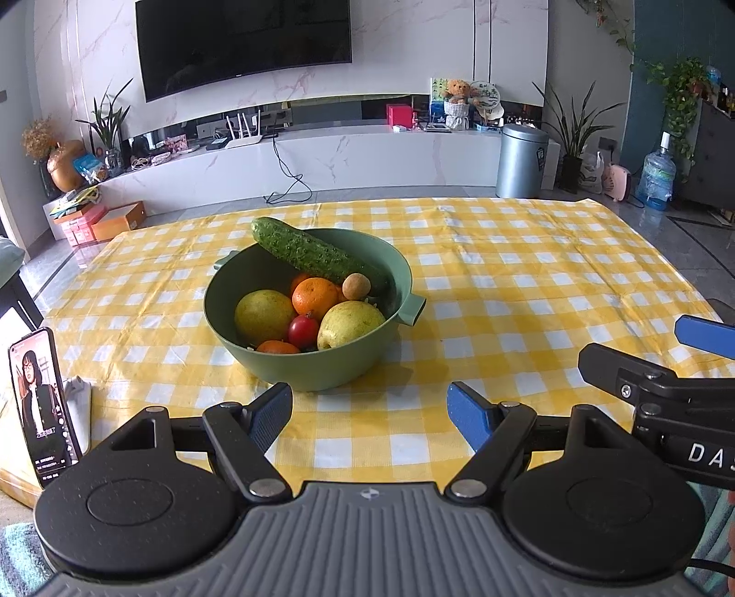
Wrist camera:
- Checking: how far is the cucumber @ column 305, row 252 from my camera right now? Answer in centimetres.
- ~34.1 cm.
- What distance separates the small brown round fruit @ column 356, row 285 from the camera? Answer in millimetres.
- ~321 mm.
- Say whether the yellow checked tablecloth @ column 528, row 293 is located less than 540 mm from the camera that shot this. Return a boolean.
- True
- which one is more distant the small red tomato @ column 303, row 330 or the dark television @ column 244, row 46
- The dark television.
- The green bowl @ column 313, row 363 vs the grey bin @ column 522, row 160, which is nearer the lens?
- The green bowl.
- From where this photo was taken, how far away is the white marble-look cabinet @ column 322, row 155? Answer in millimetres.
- ~1641 mm.
